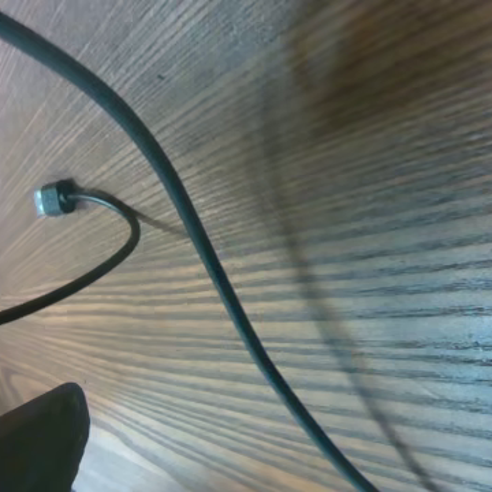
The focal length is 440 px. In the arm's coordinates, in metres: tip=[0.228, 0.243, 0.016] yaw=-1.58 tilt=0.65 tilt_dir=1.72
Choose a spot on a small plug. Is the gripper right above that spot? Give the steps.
Small plug: pixel (53, 202)
Where the gripper would land: (372, 333)
Offset right in the picture ≈ -0.162 m
Offset up in the picture ≈ -0.005 m (as if seen from straight overhead; perspective puts the point's pixel above the landing spot)
Picture right, in the arm's axes = (cos(yaw), sin(yaw)) = (cos(-1.58), sin(-1.58)) = (-0.009, -1.000)
Picture up, in the arm's axes = (-sin(yaw), cos(yaw)) = (1.000, -0.009)
Move = offset right · picture right + offset up · picture up = -0.162 · (-0.009, -1.000) + (-0.005) · (1.000, -0.009) = (-0.004, 0.162) m
Goal = tip + move = (0.228, 0.243) + (-0.004, 0.162) = (0.224, 0.405) m
Distance to move = √((-0.004)² + 0.162²) = 0.162 m
Lined up (within 0.02 m)? 0.162 ≥ 0.02, so no
